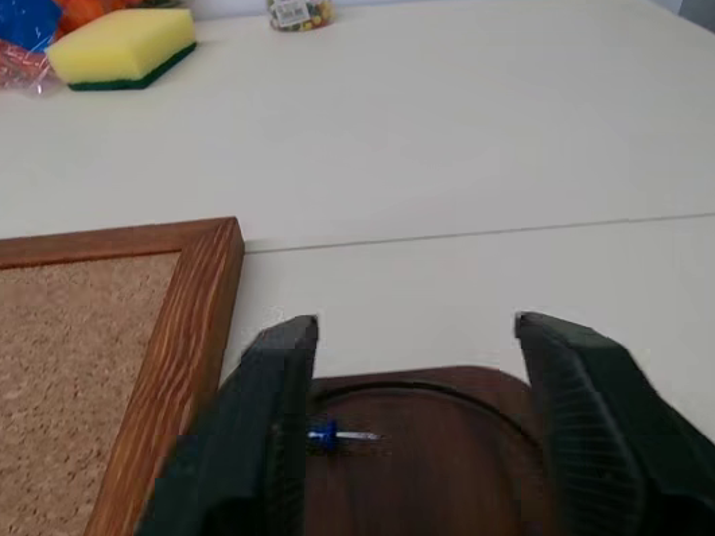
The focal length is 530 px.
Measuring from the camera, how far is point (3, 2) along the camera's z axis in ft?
1.289

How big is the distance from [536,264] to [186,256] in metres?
0.131

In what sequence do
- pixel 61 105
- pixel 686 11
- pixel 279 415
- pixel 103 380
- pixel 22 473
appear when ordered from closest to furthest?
pixel 279 415, pixel 22 473, pixel 103 380, pixel 61 105, pixel 686 11

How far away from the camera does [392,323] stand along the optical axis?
0.584 ft

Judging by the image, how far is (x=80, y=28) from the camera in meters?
0.414

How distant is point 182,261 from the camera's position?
19.3 centimetres

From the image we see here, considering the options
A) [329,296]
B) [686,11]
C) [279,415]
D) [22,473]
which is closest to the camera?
[279,415]

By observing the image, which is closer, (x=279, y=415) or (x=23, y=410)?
(x=279, y=415)

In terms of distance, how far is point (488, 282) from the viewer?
19.3 centimetres

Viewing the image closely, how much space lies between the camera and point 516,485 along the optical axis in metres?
0.122

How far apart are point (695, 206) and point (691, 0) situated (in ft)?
1.505

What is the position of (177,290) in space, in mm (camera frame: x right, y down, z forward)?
(-62, 8, 180)

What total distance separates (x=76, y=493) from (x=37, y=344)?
6.1 cm

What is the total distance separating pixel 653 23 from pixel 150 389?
1.528 ft

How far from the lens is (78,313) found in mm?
177

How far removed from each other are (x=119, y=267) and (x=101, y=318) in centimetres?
2.7

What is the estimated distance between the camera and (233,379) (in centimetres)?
7.4

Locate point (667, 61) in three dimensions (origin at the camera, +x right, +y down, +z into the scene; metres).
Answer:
(0.210, -0.140, 0.355)

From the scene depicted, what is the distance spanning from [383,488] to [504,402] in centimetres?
4.0

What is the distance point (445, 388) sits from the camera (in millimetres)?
145

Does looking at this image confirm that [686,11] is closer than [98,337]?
No

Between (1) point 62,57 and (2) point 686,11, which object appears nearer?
(1) point 62,57

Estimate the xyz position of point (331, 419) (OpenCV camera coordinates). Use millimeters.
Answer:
(-7, 40, 139)
